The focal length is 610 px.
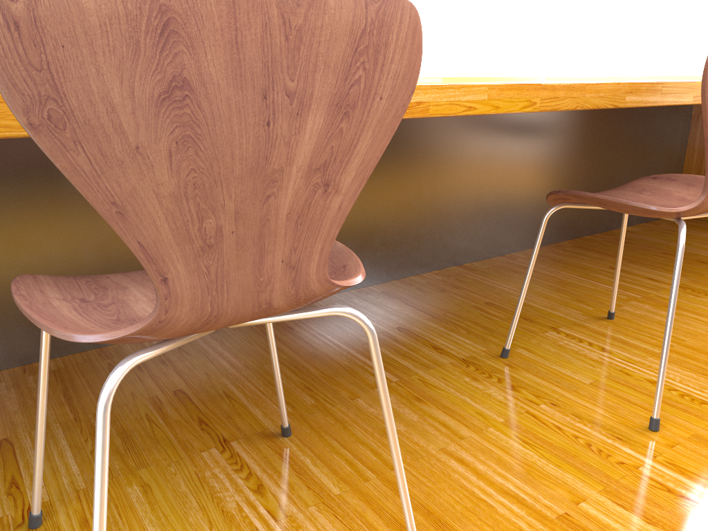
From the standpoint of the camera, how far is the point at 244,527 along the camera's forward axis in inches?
34.5

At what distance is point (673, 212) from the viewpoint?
1.08 meters

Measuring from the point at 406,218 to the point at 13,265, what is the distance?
1067mm

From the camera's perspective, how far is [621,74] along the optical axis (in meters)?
3.90

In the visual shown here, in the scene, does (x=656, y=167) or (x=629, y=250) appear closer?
(x=629, y=250)

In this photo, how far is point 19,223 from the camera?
1.28 meters

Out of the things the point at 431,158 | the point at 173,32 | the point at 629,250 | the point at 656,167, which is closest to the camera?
the point at 173,32

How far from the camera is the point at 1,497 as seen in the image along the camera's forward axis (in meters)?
0.94

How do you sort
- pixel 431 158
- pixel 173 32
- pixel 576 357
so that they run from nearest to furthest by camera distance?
pixel 173 32 → pixel 576 357 → pixel 431 158

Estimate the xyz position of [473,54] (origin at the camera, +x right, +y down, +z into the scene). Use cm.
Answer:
(47, -83, 241)

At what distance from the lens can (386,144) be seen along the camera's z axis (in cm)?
64

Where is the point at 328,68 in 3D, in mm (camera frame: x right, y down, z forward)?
(-23, -178, 555)

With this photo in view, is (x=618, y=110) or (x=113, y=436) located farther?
(x=618, y=110)

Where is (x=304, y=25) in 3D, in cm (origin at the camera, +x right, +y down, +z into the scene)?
(-4, -21, 52)

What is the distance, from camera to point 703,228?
257cm

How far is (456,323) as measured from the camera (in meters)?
1.59

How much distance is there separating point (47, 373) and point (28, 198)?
2.02 feet

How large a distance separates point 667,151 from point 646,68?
142cm

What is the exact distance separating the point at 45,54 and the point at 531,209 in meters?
1.97

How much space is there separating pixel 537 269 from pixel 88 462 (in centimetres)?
149

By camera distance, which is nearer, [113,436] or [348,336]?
[113,436]

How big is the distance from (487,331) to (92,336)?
114 cm

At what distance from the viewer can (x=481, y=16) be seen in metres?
2.36
